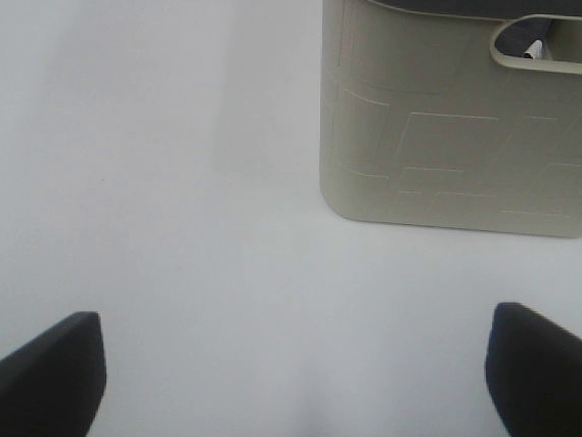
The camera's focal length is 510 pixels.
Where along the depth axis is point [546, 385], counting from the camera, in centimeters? 9.8 cm
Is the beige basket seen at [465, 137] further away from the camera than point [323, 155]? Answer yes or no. no
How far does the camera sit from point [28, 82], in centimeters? 45.9 cm
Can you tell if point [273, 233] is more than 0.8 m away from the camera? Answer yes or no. no
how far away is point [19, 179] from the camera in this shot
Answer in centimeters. 40.3 cm
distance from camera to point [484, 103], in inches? 10.0 in
